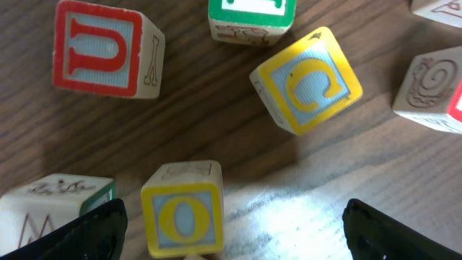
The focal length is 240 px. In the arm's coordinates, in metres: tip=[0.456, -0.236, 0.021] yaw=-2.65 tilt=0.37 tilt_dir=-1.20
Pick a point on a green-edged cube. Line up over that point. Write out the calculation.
Green-edged cube: at (50, 209)
Going straight down, the gripper lands at: (229, 206)
Error right in the image ≈ -0.068 m
Error up in the image ≈ 0.004 m
Image right, in the arm's axes = (cos(yaw), sin(yaw)) = (cos(-2.65), sin(-2.65)) = (-0.882, -0.472)
Image up, in the arm's axes = (-sin(yaw), cos(yaw)) = (0.472, -0.882)
Move = error right × image right + error up × image up = -0.068 × (-0.882, -0.472) + 0.004 × (0.472, -0.882) = (0.062, 0.029) m
Goal = tip + move = (0.456, -0.236) + (0.062, 0.029) = (0.518, -0.207) m
Length of the move = √(0.062² + 0.029²) = 0.068 m
Lined up before the move (within 0.02 m)? 0.068 ≥ 0.02, so no
